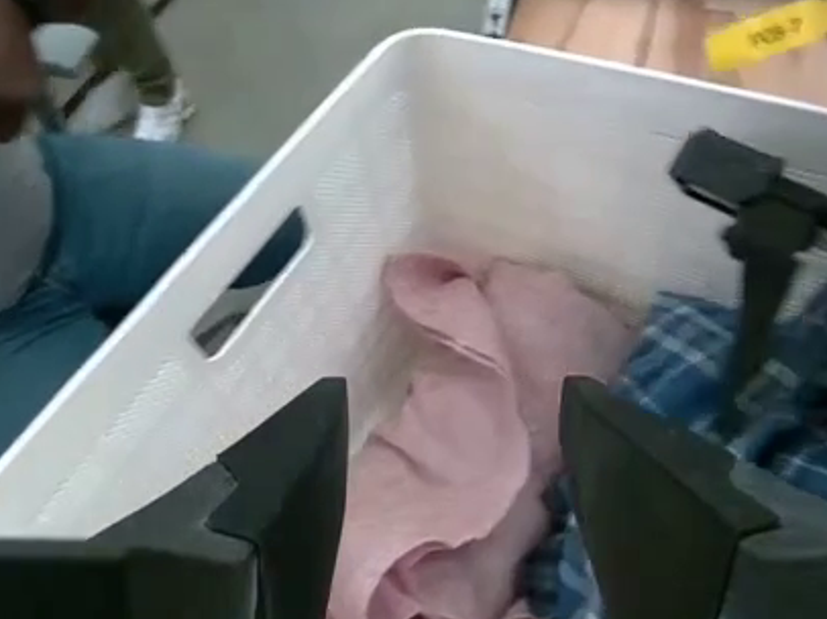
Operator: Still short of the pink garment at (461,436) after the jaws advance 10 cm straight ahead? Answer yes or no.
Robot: yes
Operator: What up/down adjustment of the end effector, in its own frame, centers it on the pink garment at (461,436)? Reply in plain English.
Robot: The gripper's vertical error to the pink garment at (461,436), expressed in its own frame, is 12.5 cm down.
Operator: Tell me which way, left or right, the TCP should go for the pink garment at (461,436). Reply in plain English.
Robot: Compared with the jaws, the pink garment at (461,436) is off to the right.
